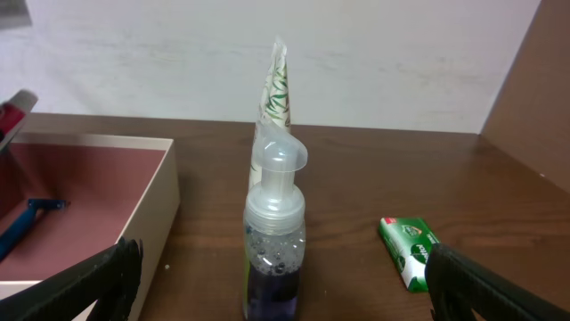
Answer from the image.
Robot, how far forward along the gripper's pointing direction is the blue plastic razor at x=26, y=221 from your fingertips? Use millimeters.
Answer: 181
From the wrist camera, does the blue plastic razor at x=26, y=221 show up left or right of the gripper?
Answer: left
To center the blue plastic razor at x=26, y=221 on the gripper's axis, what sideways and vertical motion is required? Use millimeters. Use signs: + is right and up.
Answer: -279, -119
